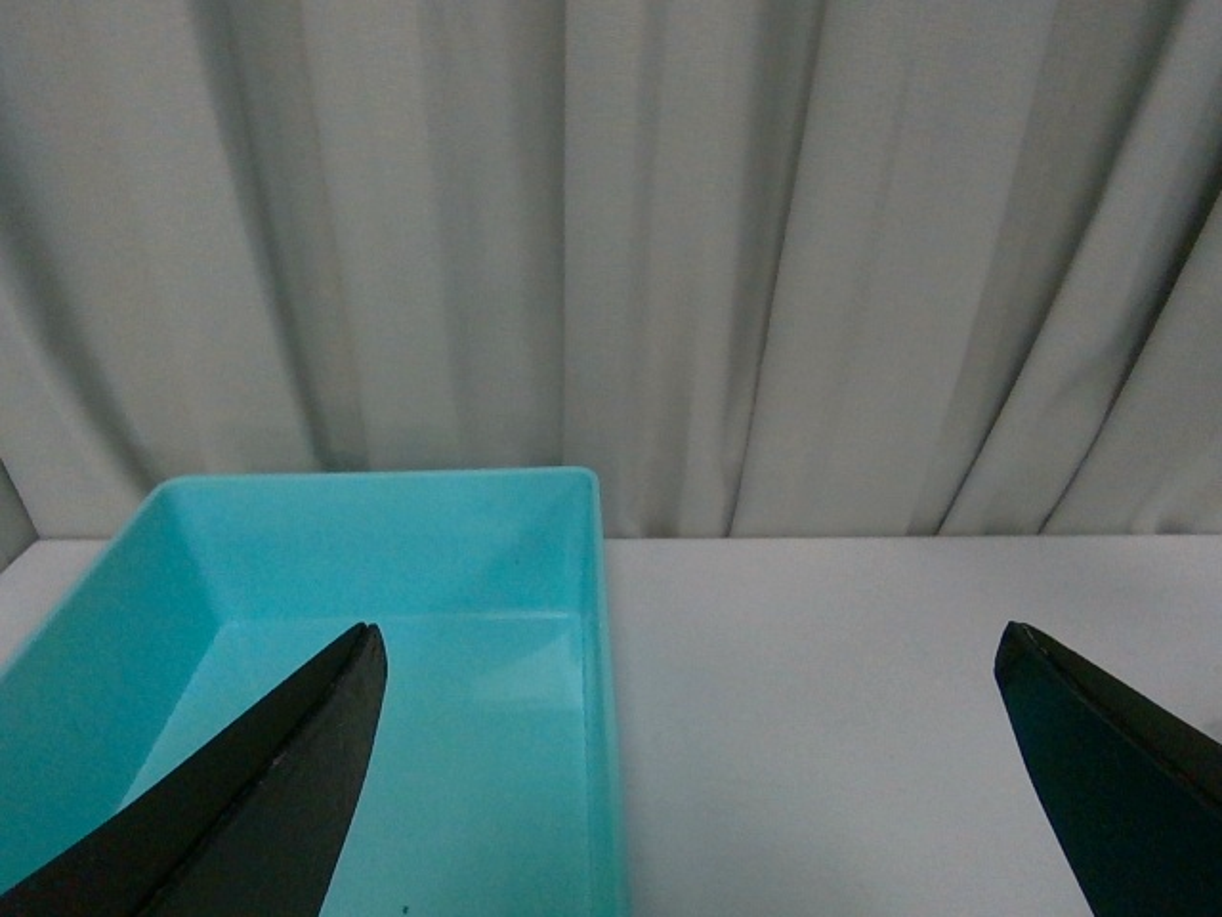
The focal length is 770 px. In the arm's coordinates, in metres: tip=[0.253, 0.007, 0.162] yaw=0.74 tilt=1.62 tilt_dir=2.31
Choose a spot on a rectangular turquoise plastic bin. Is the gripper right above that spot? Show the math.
Rectangular turquoise plastic bin: at (231, 577)
Where the gripper would land: below the image
Offset right in the image: about -0.225 m
Offset up in the image: about 0.288 m
Image right, in the arm's axes = (cos(yaw), sin(yaw)) = (cos(0.74), sin(0.74)) = (0.738, 0.674)
Image up, in the arm's axes = (-sin(yaw), cos(yaw)) = (-0.674, 0.738)
Move = offset right * image right + offset up * image up = -0.225 * (0.738, 0.674) + 0.288 * (-0.674, 0.738) = (-0.360, 0.061) m
New position = tip + move = (0.253, 0.007) + (-0.360, 0.061) = (-0.107, 0.068) m
Distance to move = sqrt((-0.360)^2 + 0.061^2) = 0.365 m
Lined up (within 0.02 m)? 0.365 >= 0.02, so no
